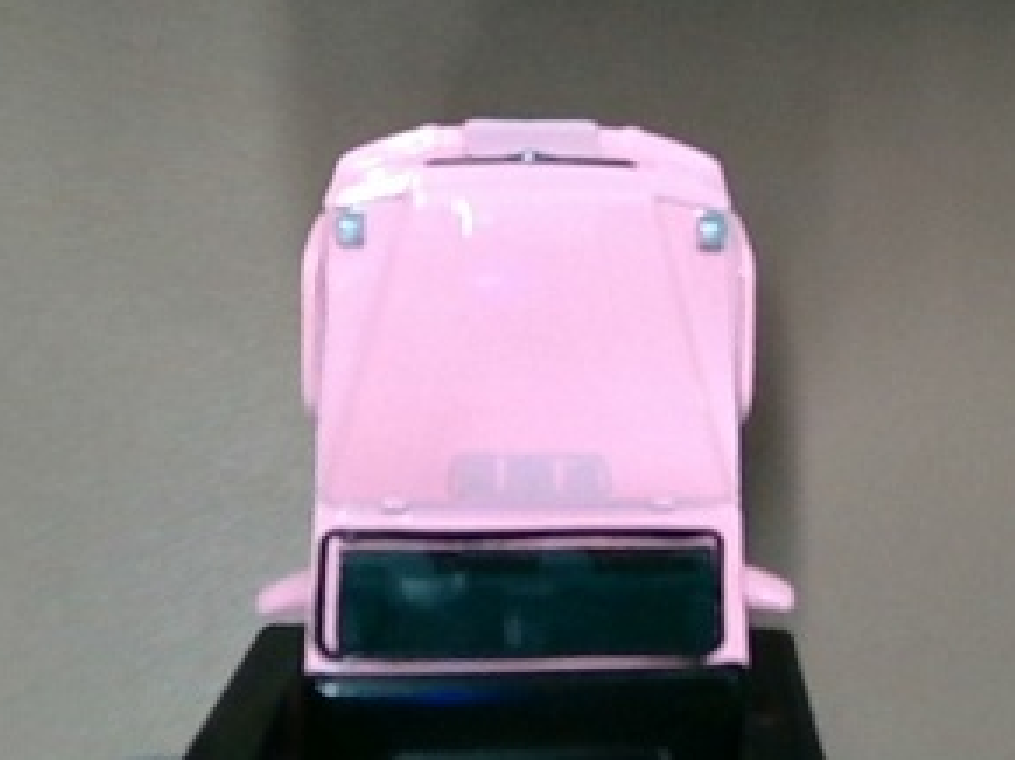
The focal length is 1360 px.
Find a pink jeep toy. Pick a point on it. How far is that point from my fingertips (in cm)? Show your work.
Where the fingertips would meet: pixel (531, 702), depth ≈ 16.4 cm
Pink jeep toy: pixel (523, 288), depth ≈ 14.6 cm
Ahead = object depth − fingertip depth = 14.6 − 16.4 = -1.8 cm
Right of the fingertips ≈ 0.0 cm
Down from the fingertips ≈ -5.1 cm
Total distance = √(ahead² + right² + down²) = √((-1.8)² + 0.0² + (-5.1)²) = 5.4 cm
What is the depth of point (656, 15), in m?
0.221
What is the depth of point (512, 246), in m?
0.147
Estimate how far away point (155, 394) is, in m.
0.223
